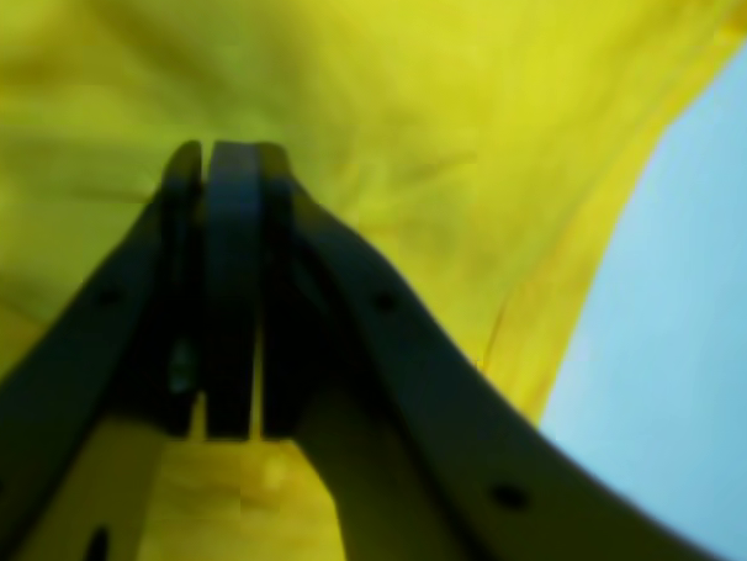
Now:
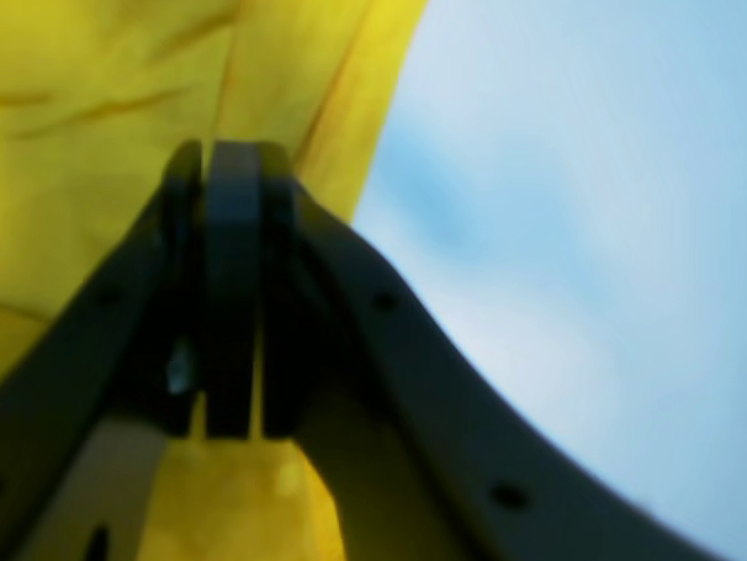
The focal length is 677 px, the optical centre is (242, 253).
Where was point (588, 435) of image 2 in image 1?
hidden
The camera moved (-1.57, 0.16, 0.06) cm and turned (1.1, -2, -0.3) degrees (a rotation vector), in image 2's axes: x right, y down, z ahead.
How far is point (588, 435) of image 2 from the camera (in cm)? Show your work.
Same point in image 1: hidden, so can't triangulate
Estimated depth ~ 16.8 cm
